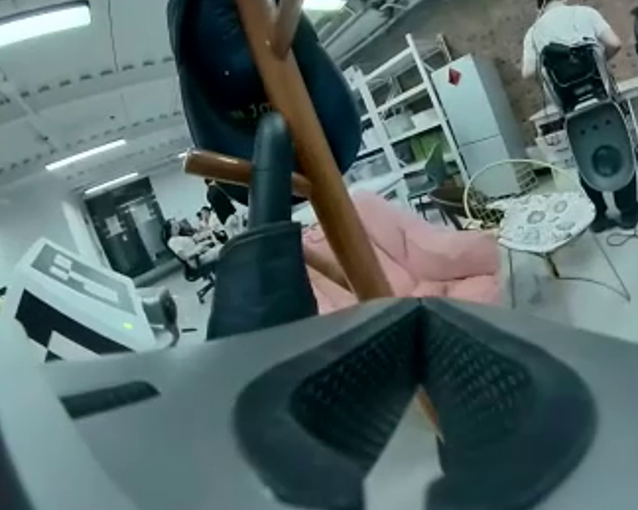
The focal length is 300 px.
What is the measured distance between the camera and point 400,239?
1208 mm

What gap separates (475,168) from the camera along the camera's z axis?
8.003 feet

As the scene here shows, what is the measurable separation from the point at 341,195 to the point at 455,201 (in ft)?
3.876

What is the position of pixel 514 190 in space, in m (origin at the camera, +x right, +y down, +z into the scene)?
(1.719, -0.495, 2.225)

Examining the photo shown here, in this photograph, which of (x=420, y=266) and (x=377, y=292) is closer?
(x=377, y=292)

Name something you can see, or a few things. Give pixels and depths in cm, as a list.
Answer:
- rack (266, 26): 18.9 cm

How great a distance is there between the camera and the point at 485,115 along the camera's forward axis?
2.067m

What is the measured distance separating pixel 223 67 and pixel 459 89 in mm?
2621

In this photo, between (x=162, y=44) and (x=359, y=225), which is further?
(x=162, y=44)

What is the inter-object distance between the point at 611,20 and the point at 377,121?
2.629 m

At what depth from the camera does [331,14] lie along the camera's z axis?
8.496 ft

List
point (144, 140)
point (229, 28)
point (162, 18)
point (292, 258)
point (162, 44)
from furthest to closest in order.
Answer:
point (144, 140), point (162, 44), point (162, 18), point (229, 28), point (292, 258)

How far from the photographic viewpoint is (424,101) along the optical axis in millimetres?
2822

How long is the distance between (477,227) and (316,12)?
2.889 m

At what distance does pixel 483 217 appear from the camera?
109.8cm

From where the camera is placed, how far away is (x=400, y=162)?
3263 millimetres

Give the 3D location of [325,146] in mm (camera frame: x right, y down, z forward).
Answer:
(3, -80, 219)

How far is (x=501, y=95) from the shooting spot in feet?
6.922
